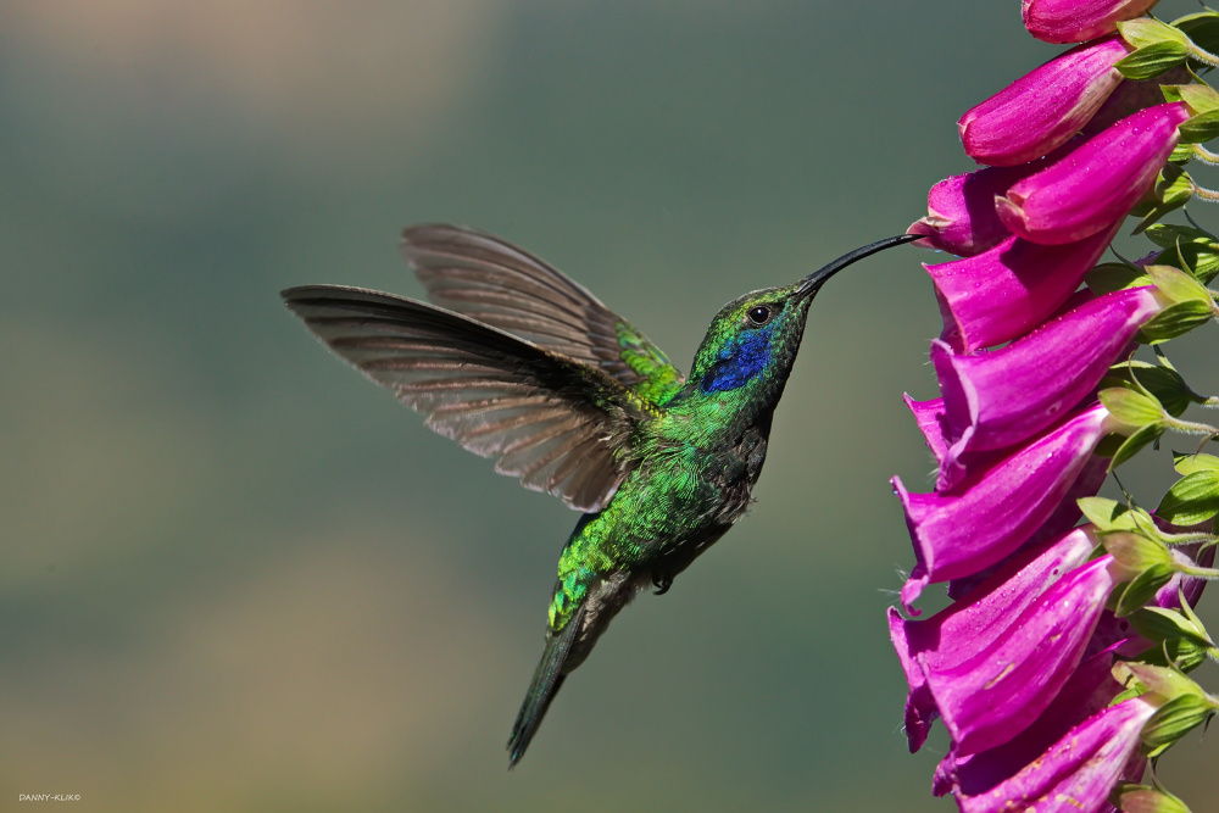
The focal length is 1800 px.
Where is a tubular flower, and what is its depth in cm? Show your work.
Location: (1036, 371)
Endpoints: (948, 424), (1158, 300)
Span in pixels = √((1158 - 948)² + (424 - 300)²) = 244 px
Real span ≈ 4.0 cm
Distance = focal length × real span / span in pixels = 1800 × 4.0 / 244 = 29.5 cm
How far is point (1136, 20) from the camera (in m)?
0.296
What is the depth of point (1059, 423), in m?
0.301
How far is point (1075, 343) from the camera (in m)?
0.296
